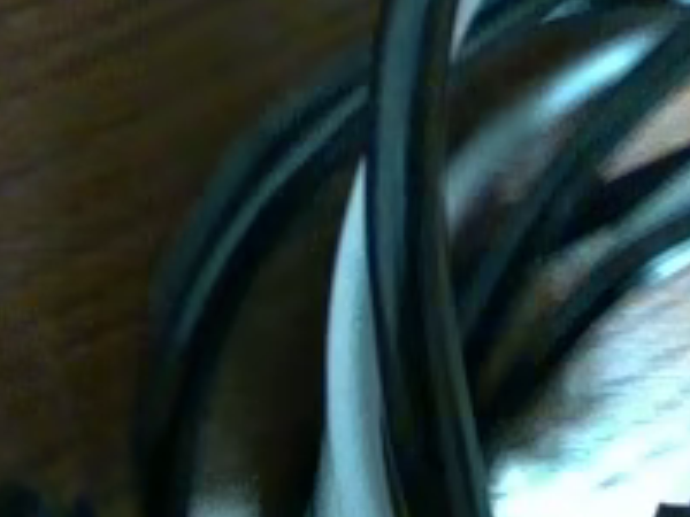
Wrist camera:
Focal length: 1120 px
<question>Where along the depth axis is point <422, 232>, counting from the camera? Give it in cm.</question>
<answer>Around 8.0 cm.</answer>
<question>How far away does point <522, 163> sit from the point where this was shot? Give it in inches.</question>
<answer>Around 3.9 in.</answer>
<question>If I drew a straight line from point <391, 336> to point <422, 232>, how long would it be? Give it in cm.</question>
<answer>Around 0.8 cm.</answer>
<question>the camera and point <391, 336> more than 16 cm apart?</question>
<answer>No.</answer>
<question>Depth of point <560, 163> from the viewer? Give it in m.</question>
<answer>Around 0.094 m.</answer>
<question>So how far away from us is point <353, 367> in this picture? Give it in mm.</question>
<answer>Around 85 mm.</answer>
